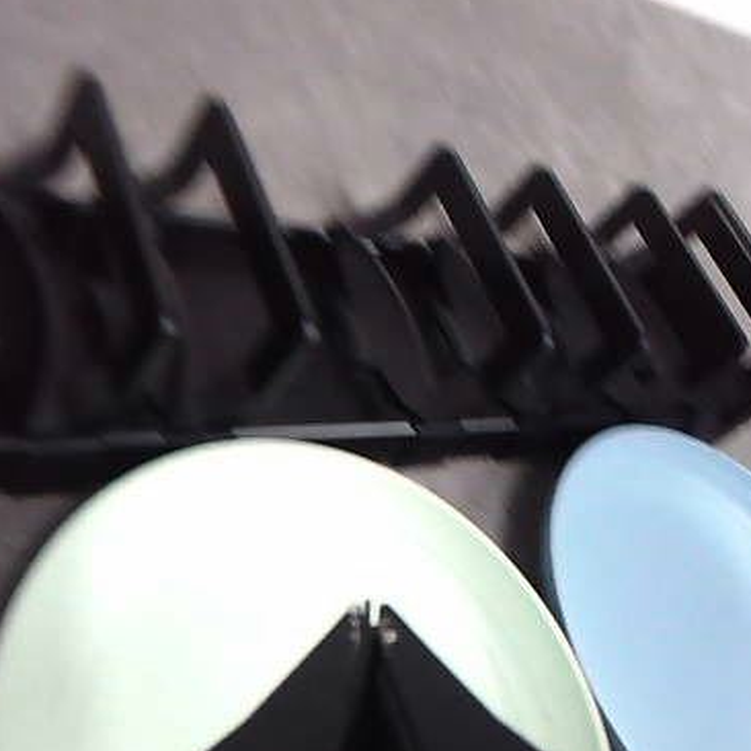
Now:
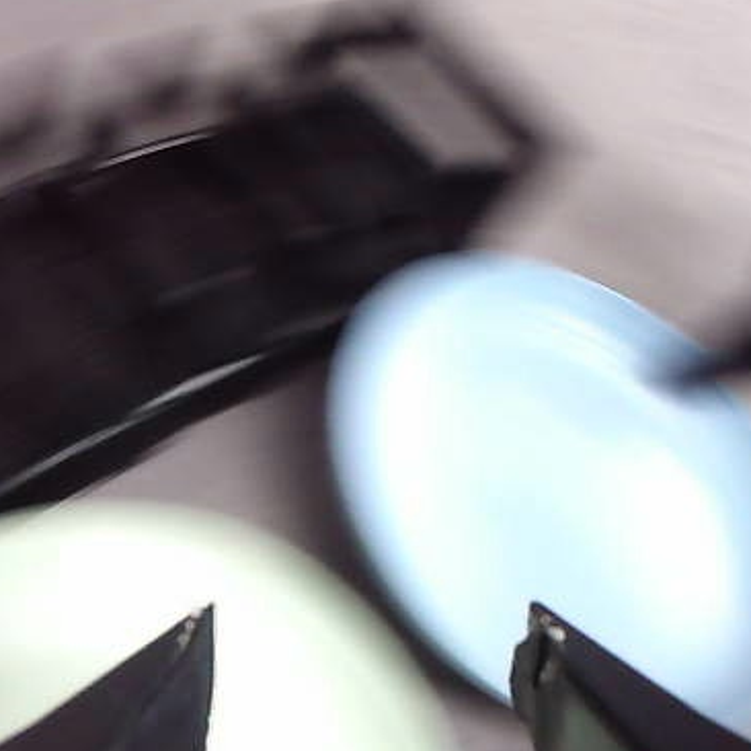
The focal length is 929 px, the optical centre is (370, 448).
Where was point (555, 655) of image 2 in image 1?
on the gripper
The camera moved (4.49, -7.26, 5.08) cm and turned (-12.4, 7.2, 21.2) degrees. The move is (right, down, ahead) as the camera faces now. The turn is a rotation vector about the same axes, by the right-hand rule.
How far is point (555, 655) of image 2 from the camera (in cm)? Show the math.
Same point in image 1: it moves with the camera, so can't triangulate
Depth ≈ 11.3 cm
